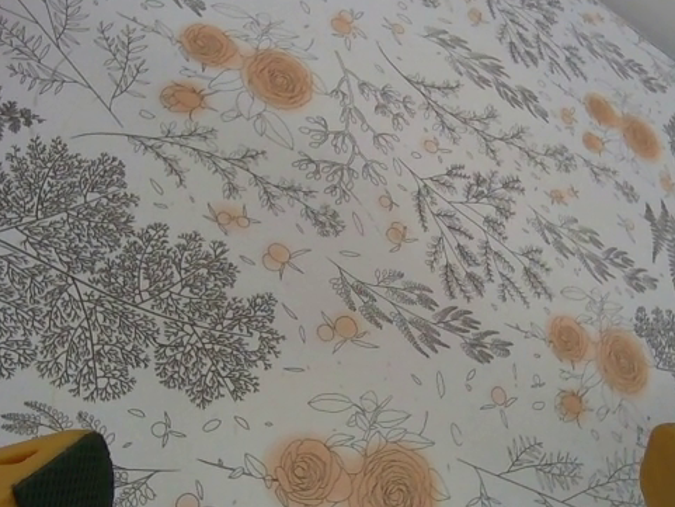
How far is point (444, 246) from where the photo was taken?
1.010 feet

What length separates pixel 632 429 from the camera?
0.31 metres

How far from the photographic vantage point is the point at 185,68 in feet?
0.94

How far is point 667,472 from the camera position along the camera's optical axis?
0.277ft

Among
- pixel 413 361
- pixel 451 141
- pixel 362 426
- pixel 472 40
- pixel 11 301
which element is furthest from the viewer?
pixel 472 40

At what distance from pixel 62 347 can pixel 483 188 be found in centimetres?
24.1

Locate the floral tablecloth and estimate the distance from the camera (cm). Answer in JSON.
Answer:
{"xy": [341, 193], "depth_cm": 29.5}

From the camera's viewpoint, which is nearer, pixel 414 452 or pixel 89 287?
pixel 89 287

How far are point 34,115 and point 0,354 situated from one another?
106 mm

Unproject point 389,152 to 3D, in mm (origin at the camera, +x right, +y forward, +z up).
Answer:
(30, 318, 58)

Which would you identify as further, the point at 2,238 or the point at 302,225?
the point at 302,225

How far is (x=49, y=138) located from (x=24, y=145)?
0.41 inches

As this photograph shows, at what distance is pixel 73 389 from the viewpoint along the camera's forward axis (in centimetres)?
21.5

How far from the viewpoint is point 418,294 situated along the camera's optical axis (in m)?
0.29

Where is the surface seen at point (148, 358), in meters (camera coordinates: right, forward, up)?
(-0.077, 0.229, -0.043)

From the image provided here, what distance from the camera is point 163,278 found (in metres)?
0.24

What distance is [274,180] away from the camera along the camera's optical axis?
0.927 ft

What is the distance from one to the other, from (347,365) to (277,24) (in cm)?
20.0
